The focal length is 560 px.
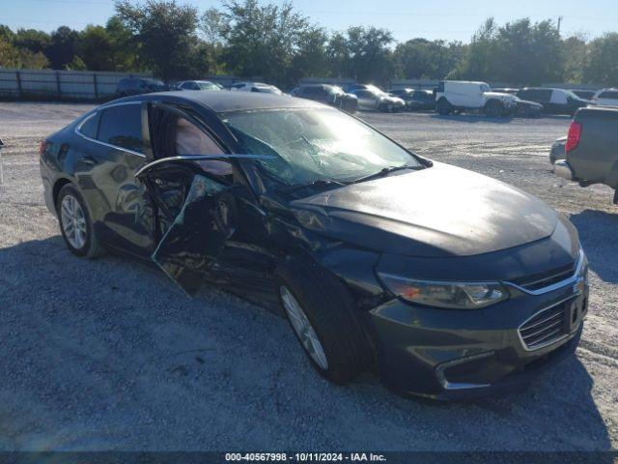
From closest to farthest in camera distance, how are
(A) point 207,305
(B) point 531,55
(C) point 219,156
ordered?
(C) point 219,156 < (A) point 207,305 < (B) point 531,55

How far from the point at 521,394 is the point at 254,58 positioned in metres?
46.2

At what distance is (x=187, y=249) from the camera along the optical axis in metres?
3.82

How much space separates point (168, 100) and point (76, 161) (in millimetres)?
1314

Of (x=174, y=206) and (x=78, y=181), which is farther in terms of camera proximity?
(x=78, y=181)

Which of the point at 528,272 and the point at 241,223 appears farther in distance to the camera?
the point at 241,223

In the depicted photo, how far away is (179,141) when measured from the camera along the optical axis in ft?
14.5

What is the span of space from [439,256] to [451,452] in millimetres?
975

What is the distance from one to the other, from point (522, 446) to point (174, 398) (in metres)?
1.90

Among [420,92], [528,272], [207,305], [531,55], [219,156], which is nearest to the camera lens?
[528,272]

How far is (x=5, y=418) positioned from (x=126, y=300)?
158cm

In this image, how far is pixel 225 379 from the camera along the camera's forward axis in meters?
3.41

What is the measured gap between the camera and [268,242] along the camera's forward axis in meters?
3.50

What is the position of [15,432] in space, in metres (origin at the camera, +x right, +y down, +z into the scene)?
(-1.53, 1.04, 2.90)

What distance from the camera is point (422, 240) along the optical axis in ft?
9.73

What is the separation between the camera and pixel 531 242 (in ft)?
10.2

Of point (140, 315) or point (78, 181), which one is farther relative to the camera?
point (78, 181)

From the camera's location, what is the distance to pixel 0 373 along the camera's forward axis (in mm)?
3461

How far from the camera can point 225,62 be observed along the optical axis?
4828 cm

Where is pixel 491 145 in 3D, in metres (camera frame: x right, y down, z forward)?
(5.25, -2.48, 15.97)

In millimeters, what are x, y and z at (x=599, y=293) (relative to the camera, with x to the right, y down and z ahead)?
(2433, 514, 4664)

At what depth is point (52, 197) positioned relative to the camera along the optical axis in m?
5.64

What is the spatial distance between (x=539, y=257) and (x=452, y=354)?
0.75m
